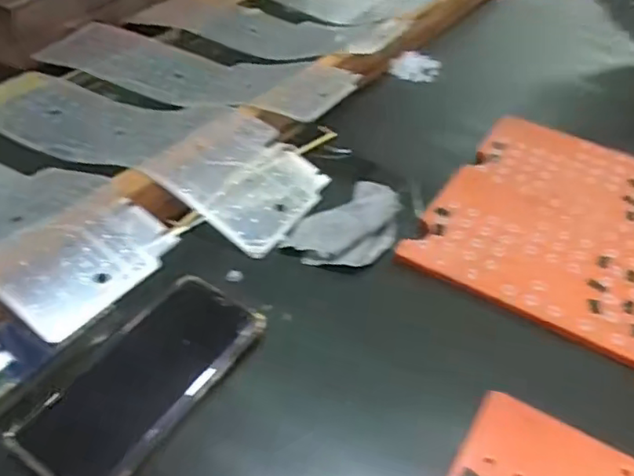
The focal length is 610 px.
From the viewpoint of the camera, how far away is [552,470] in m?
0.37

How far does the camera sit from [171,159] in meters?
0.52

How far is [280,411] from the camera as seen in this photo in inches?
18.01

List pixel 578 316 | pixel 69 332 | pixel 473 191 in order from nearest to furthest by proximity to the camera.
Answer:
pixel 69 332 < pixel 578 316 < pixel 473 191

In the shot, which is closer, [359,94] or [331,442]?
[331,442]

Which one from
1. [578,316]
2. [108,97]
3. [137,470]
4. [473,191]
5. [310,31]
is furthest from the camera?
[310,31]

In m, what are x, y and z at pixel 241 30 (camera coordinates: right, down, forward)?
(-0.100, -0.274, 0.806)

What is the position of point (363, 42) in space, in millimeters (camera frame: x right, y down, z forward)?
(56, -236, 737)

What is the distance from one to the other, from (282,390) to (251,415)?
32 mm

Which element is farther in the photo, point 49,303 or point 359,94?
point 359,94

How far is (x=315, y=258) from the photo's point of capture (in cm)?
50.2

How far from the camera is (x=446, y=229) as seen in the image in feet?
1.75

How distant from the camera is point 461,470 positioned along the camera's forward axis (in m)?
0.37

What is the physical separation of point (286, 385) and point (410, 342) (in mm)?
135

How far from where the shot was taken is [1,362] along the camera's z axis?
1.271ft

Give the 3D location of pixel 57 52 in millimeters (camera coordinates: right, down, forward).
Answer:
(-304, -217, 714)

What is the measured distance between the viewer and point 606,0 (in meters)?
0.94

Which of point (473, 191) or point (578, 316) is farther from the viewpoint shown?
point (473, 191)

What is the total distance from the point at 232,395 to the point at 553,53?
0.66 metres

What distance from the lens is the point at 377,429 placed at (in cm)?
51.8

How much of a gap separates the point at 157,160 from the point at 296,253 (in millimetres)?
142

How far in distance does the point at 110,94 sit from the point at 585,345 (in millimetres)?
532

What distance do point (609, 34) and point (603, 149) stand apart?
1.089 ft
